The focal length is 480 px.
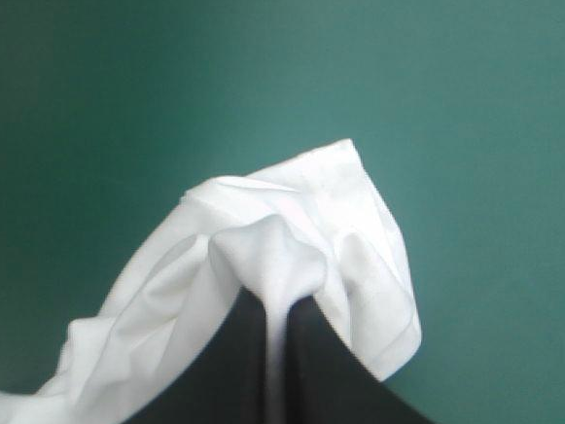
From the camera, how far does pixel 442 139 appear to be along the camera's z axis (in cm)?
21.2

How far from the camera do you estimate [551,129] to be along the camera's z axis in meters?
0.211

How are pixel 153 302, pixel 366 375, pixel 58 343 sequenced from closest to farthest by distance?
1. pixel 366 375
2. pixel 153 302
3. pixel 58 343

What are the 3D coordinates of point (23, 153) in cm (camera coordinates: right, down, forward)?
(-12.0, -2.7, 22.1)

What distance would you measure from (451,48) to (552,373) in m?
0.143

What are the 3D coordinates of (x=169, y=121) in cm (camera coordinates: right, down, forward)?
(-5.2, -4.2, 22.0)

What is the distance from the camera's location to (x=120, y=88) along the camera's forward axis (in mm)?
224

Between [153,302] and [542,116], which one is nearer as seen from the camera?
[153,302]

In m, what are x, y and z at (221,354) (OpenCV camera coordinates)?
(-0.011, 0.025, 0.086)

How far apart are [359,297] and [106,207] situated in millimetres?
119

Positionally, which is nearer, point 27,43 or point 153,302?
point 153,302

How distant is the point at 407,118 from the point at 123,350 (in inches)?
5.90

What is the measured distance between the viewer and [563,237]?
204 millimetres

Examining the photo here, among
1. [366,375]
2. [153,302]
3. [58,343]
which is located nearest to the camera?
[366,375]

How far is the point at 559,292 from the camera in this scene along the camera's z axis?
0.201 m

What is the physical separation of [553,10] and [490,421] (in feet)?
0.588

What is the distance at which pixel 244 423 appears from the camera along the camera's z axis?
0.066m

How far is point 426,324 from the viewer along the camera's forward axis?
20.1 cm

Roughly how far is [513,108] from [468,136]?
24mm

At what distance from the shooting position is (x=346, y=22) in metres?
0.223

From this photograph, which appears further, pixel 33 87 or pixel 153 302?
pixel 33 87

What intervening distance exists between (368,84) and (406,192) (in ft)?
0.171

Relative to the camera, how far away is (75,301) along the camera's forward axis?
20.9 cm
